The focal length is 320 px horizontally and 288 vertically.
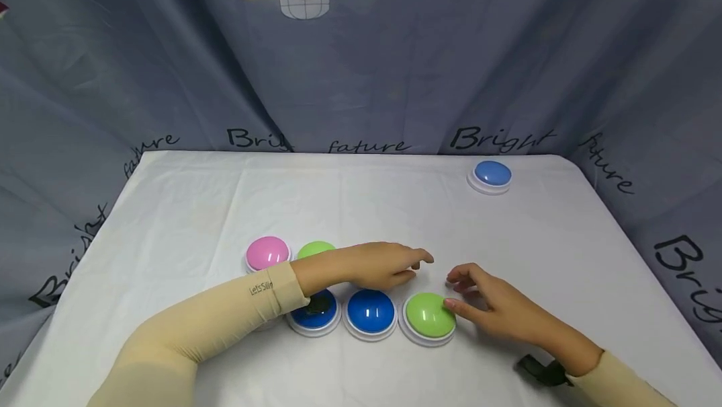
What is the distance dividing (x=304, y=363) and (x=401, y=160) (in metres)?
0.51

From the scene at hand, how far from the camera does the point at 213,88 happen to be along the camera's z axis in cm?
59.5

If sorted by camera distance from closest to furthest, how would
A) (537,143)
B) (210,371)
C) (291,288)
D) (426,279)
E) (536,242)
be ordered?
1. (291,288)
2. (210,371)
3. (426,279)
4. (536,242)
5. (537,143)

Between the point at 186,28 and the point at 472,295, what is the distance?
67.5cm

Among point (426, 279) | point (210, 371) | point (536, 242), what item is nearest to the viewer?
point (210, 371)

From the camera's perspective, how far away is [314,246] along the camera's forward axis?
570 millimetres

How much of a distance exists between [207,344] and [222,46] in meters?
0.50

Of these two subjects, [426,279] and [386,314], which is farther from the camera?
[426,279]

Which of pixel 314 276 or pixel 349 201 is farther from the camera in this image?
pixel 349 201

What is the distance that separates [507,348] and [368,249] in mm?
259

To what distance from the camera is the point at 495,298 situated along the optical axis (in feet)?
1.48

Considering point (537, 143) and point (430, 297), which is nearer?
point (430, 297)

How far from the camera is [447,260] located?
1.908ft

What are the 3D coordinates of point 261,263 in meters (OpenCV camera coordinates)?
(-0.171, 0.115, 0.535)

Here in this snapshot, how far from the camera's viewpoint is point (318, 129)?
2.273 feet

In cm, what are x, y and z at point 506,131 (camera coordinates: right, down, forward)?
(32.2, -17.9, 74.7)

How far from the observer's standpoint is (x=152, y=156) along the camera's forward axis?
27.93 inches

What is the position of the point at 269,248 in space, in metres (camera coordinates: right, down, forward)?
(-0.161, 0.087, 0.546)

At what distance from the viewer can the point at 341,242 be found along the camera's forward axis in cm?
58.6

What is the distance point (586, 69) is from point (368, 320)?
65.9 cm

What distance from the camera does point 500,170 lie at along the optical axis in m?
0.72

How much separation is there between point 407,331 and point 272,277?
0.776 ft

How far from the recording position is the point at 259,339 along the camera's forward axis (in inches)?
18.87
